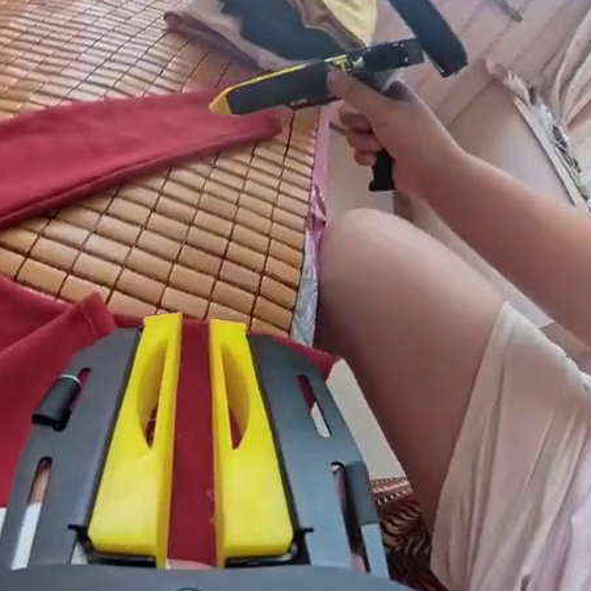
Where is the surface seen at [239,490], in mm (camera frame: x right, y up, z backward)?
(-10, -39, -67)

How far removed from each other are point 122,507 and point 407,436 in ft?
1.072

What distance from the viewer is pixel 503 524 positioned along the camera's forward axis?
0.247m

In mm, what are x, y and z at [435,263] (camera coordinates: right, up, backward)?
(149, 34, -385)

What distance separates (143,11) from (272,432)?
73.9 centimetres

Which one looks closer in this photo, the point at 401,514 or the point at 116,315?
the point at 116,315

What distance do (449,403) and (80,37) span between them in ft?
2.167

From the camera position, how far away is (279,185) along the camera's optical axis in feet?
1.396

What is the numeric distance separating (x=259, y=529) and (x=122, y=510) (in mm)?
26

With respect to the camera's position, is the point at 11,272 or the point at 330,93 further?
the point at 330,93

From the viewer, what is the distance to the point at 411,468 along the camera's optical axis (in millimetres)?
334

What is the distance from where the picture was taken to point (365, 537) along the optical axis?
0.064 metres

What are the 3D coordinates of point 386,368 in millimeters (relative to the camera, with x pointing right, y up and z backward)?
(91, -70, -360)

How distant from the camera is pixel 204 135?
400mm

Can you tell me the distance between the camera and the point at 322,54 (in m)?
0.472

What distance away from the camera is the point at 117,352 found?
91mm

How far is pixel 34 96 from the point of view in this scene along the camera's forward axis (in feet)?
1.065

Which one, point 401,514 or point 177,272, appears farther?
point 401,514

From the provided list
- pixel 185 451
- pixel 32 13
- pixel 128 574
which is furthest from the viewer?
pixel 32 13

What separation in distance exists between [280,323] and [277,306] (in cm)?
1.7

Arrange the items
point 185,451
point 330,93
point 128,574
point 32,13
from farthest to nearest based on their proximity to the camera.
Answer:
1. point 32,13
2. point 330,93
3. point 185,451
4. point 128,574

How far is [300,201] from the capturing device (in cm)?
42.6

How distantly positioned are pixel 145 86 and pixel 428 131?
34.8 centimetres
